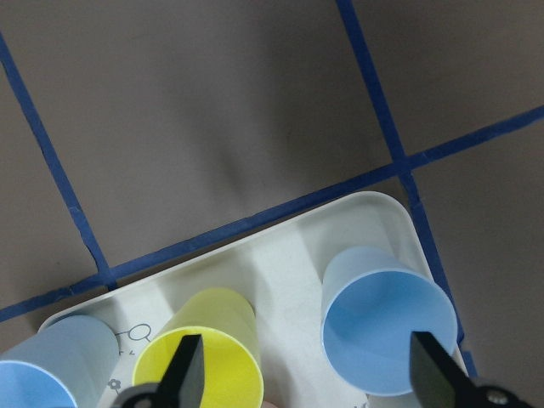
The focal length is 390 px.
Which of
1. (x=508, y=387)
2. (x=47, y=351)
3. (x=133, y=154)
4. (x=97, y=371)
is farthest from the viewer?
(x=508, y=387)

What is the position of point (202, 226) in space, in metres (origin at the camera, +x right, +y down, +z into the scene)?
(-0.054, 0.016, 0.299)

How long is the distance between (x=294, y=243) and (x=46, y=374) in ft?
0.599

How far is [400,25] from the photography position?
27.3cm

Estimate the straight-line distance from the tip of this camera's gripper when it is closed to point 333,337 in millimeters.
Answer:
102

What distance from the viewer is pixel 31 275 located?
306 millimetres

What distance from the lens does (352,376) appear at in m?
0.234

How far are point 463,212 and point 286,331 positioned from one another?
0.535 ft

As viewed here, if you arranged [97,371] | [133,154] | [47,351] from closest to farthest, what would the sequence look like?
1. [47,351]
2. [97,371]
3. [133,154]

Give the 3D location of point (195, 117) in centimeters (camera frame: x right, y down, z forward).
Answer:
(-5.7, -6.4, 28.5)

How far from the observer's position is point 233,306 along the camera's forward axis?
0.881 ft

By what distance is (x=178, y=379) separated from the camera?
117 millimetres

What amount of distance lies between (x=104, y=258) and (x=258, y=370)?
156 millimetres

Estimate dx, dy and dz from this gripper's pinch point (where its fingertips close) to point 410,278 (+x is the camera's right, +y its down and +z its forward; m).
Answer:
(0.076, -0.010, 0.095)

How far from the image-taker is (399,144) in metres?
0.287

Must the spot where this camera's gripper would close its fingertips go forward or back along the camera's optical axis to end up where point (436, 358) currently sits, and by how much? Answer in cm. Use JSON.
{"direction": "back", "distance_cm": 3.3}

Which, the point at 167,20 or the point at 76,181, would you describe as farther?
the point at 76,181

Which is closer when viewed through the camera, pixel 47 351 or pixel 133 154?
pixel 47 351

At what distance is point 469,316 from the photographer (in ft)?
1.016

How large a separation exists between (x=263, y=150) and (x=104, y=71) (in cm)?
12.5

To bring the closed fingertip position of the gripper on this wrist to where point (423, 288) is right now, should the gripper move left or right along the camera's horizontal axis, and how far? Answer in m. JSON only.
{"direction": "right", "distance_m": 0.078}

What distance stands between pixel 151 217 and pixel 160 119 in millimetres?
73

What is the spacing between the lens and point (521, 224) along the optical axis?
29.6 cm

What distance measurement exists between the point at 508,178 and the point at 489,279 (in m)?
0.078

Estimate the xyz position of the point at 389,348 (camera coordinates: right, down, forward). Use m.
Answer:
(0.077, 0.095, 0.262)

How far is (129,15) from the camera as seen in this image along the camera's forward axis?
274mm

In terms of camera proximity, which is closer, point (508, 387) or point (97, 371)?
point (97, 371)
